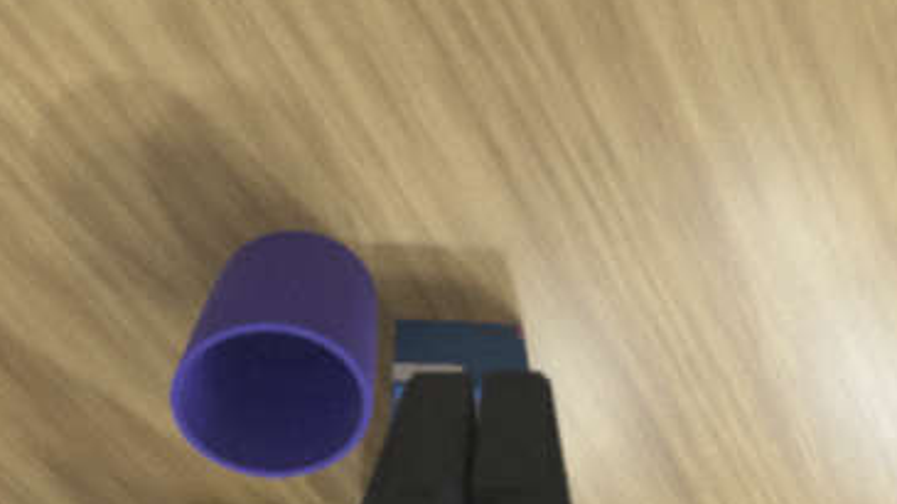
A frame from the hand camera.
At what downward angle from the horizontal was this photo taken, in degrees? 60
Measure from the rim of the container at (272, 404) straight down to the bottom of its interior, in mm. 42
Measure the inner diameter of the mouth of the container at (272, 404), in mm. 41
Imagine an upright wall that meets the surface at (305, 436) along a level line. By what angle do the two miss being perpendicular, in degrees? 90
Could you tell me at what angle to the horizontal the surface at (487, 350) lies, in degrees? 90
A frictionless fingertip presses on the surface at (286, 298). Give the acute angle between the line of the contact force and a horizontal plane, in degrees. 1
